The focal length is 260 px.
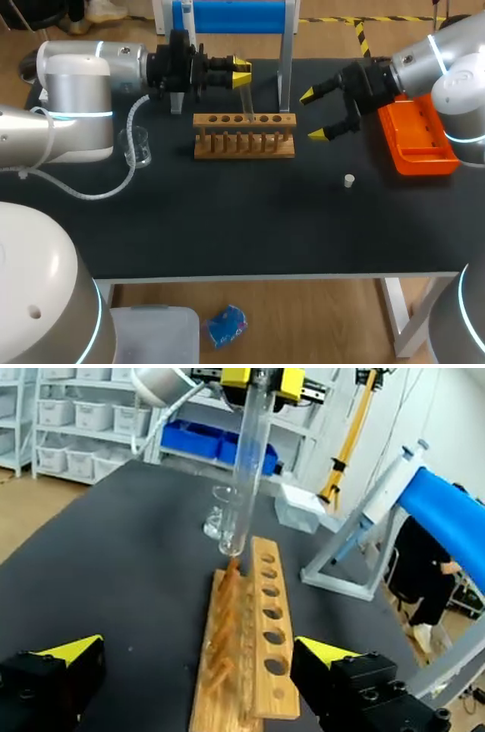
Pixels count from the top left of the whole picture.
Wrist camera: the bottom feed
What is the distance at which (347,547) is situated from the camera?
37.2cm

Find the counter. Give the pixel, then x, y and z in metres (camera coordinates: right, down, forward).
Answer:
[109,567], at (-0.185, 0.025, 0.335)

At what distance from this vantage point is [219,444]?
1.775 m

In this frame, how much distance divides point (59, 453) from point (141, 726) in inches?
90.07

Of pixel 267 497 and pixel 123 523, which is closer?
pixel 123 523

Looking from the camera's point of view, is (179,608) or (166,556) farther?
(166,556)

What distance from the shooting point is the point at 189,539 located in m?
0.461

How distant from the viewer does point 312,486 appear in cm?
245.3

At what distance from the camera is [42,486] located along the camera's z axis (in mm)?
1779

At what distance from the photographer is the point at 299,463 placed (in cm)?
228.6

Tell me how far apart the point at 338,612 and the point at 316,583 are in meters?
0.068

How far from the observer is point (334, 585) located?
46.8 centimetres

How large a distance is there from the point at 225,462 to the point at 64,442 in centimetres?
158.3

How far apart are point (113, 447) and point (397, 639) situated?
93.52 inches

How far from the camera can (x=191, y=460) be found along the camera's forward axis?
2089 millimetres

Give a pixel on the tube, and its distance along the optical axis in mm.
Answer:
(245, 444), 175 mm

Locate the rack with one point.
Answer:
(250,642)

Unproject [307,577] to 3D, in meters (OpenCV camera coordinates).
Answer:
(0.115, 0.048, 0.459)

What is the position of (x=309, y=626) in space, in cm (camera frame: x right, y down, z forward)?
(10.1, 11.1, 37.0)

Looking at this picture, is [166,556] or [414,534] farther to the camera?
[414,534]
